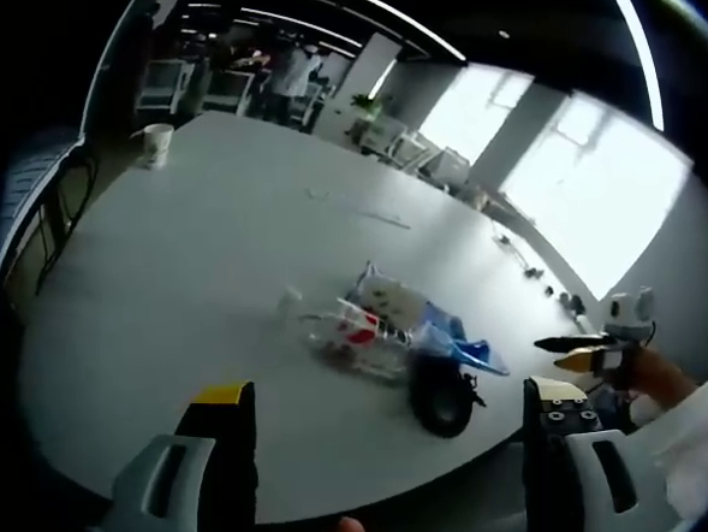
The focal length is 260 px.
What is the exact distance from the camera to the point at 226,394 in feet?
0.29

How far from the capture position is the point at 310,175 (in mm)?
677

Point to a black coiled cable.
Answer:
[441, 395]

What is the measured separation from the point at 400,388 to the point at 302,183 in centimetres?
51.7

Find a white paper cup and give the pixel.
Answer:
(154, 142)

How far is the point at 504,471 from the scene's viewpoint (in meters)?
0.23

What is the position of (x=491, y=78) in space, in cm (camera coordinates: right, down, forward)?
(209.9, -311.0, 287.3)

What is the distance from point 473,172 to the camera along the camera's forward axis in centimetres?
307.9

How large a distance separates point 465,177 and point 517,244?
1261 mm

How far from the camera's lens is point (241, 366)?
0.23 m

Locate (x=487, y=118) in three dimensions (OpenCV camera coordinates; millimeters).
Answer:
(1893, -2224, 2939)

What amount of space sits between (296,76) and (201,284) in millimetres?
2672

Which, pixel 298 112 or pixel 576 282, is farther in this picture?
pixel 298 112

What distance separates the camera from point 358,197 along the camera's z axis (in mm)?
703

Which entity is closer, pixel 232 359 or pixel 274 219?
pixel 232 359

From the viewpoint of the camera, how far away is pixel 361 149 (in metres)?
3.21

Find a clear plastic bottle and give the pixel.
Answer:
(333,330)

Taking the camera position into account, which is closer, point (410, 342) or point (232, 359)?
point (232, 359)

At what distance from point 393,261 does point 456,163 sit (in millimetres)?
2281

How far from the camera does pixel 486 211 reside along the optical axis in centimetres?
227.9
